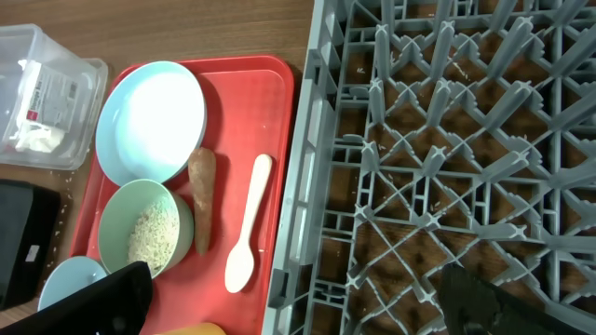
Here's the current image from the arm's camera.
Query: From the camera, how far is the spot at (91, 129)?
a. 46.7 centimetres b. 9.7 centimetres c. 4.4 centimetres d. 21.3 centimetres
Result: a. 46.7 centimetres
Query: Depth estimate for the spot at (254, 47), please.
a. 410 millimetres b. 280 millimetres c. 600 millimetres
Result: a. 410 millimetres
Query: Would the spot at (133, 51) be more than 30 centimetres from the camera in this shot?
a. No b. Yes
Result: b. Yes
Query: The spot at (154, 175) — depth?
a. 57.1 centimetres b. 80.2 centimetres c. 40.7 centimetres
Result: c. 40.7 centimetres
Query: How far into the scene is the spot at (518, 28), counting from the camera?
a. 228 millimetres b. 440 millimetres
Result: a. 228 millimetres
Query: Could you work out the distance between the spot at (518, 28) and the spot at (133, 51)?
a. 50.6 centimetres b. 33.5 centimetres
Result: a. 50.6 centimetres
